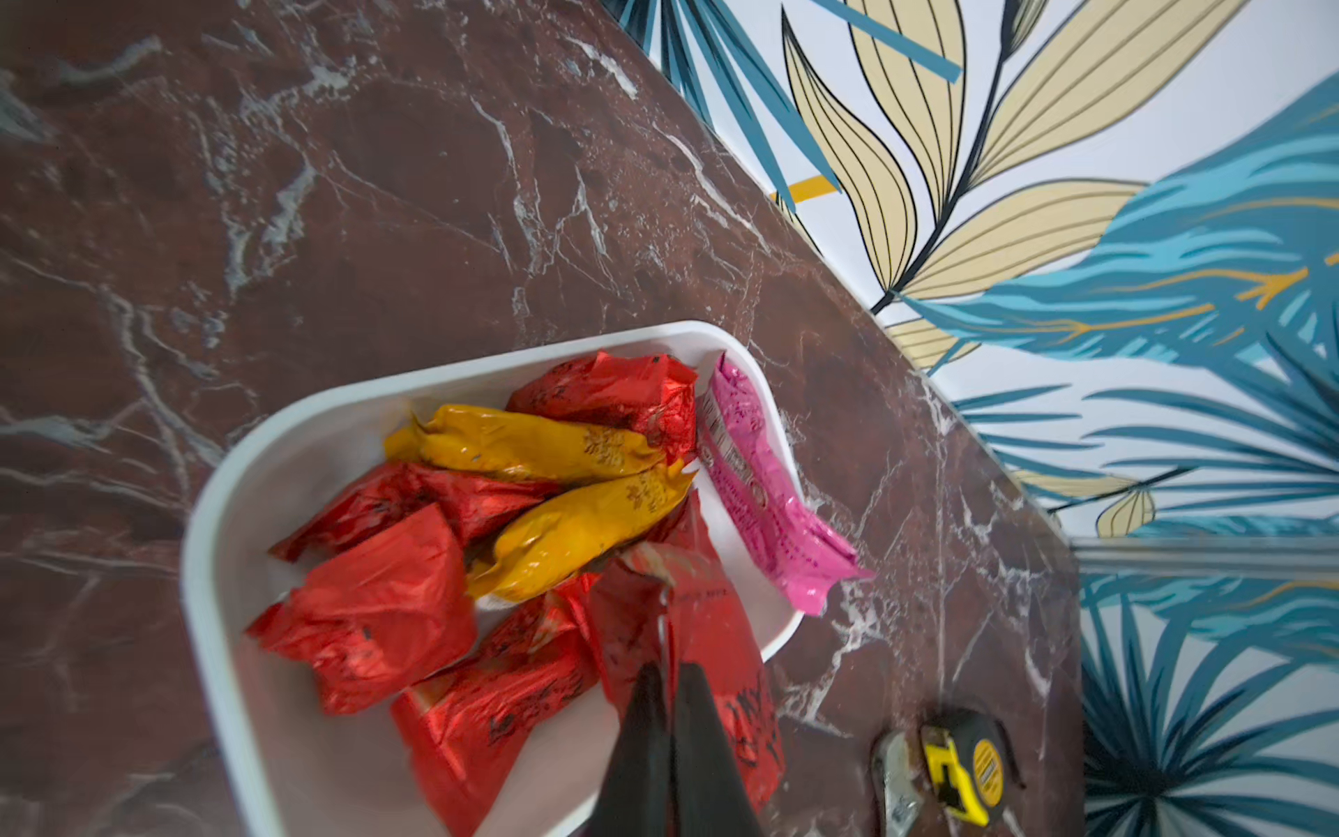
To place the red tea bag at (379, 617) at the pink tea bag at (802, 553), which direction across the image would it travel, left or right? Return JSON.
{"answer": "right"}
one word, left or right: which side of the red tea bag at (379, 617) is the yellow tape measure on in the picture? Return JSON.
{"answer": "right"}
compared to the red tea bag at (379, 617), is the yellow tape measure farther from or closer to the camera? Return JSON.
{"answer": "farther"}
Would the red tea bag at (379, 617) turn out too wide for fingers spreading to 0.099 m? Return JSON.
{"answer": false}
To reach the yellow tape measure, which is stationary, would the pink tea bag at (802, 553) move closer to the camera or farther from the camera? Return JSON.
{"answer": "farther"}
